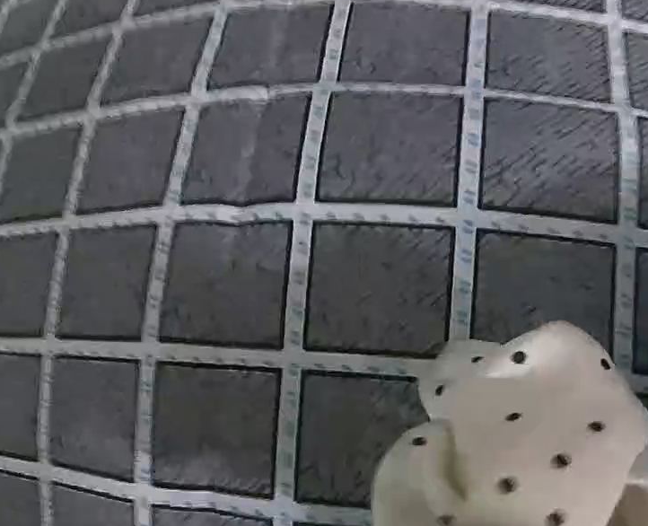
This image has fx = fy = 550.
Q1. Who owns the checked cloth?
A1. Can't tell from the photo

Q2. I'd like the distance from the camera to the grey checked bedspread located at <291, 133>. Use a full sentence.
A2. From the viewpoint of this photo, the grey checked bedspread located at <291, 133> is 15.6 centimetres away.

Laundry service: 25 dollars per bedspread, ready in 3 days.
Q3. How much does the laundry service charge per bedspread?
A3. It charges 25 dollars per bedspread.

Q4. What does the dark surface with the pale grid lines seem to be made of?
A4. It seems to be made of fabric.

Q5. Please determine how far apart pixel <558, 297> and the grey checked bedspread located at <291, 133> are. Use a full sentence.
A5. From pixel <558, 297> to the grey checked bedspread located at <291, 133> it is 8.6 centimetres.

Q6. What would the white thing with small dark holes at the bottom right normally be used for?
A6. Probably gripping things, as a gripper's finger

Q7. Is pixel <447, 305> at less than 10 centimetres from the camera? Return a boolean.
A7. false

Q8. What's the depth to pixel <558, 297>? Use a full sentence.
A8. The estimated depth of pixel <558, 297> from the camera is 12.8 centimetres.

